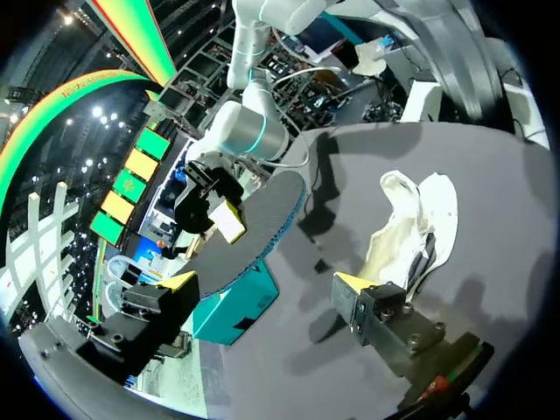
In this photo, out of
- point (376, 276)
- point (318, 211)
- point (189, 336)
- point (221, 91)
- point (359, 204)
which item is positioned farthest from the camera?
point (189, 336)

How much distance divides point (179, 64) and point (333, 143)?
5426 mm

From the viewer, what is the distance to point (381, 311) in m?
0.06

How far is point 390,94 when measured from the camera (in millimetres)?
1283

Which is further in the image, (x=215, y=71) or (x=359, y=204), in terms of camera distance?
(x=215, y=71)

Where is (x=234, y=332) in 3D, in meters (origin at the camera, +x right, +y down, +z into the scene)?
(-0.125, 0.388, 0.484)

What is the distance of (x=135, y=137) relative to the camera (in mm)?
4752

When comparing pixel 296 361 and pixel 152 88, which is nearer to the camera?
pixel 296 361

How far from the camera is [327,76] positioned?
2587 mm

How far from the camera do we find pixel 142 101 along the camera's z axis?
4.22 meters

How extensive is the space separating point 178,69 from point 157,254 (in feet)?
19.84

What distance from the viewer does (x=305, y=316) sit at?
374 millimetres

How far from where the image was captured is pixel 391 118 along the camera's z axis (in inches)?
48.13

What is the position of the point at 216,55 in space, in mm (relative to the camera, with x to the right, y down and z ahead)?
(-736, -1985, 1688)

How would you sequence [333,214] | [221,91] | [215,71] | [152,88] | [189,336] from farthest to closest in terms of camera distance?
[152,88]
[189,336]
[221,91]
[215,71]
[333,214]

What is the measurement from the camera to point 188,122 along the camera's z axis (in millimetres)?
2092

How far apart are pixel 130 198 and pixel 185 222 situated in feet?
22.81

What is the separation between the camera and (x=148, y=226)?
18.066 ft

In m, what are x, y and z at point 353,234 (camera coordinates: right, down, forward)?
(0.184, 0.059, 0.395)

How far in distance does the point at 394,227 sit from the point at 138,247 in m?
7.23

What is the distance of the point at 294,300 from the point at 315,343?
0.448 feet

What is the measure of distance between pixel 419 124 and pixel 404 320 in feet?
1.72

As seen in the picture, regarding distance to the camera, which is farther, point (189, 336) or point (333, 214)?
point (189, 336)
